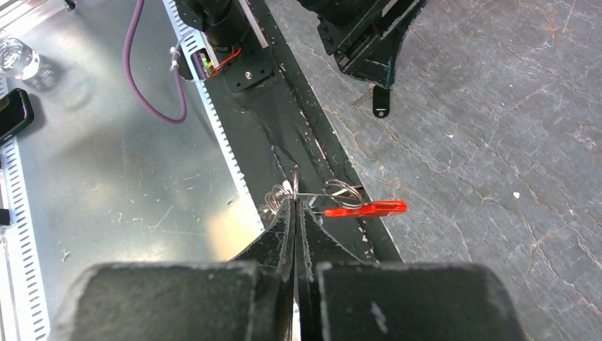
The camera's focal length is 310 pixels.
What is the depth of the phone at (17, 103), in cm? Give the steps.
Actual span ≈ 8.2 cm
Edges: (17, 88), (17, 133)
Apparent span = 133 - 88 = 45 px
Depth = focal length * actual span / apparent span = 310 * 8.2 / 45 = 56.5 cm
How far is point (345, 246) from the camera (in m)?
0.378
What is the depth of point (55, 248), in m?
0.465
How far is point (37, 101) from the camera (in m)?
0.541
